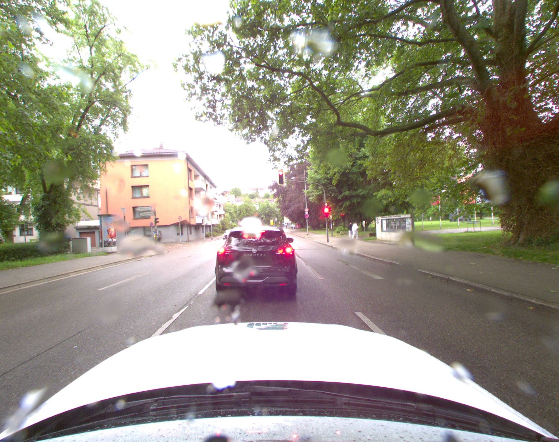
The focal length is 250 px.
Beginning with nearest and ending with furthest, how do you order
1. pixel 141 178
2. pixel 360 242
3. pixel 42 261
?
pixel 42 261
pixel 360 242
pixel 141 178

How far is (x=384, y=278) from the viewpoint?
25.1 ft

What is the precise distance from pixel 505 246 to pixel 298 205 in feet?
135

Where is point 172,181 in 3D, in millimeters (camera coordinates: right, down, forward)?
(-14374, -5241, 33132)

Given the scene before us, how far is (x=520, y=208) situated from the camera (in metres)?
9.98

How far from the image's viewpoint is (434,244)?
1338 centimetres

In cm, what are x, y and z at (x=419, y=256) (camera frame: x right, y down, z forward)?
(576, 145, 1091)

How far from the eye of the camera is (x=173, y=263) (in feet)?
38.3

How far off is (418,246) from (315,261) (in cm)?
612

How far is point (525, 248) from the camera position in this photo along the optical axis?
9797 millimetres

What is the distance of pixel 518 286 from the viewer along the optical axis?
5.73 meters

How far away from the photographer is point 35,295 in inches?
254

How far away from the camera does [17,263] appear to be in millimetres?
11391

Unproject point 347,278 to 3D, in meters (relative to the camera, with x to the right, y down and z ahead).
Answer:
(1.97, 1.68, 7.59)

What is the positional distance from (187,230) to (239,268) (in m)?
32.1

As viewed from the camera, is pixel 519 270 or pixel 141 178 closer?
pixel 519 270

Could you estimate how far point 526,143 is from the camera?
9.52 m

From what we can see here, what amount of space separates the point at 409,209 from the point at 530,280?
3439cm

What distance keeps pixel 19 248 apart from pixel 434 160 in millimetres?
27507

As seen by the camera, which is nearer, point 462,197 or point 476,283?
point 476,283

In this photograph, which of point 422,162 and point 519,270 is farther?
point 422,162

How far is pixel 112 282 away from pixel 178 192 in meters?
27.2

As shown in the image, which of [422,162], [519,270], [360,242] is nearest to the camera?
[519,270]
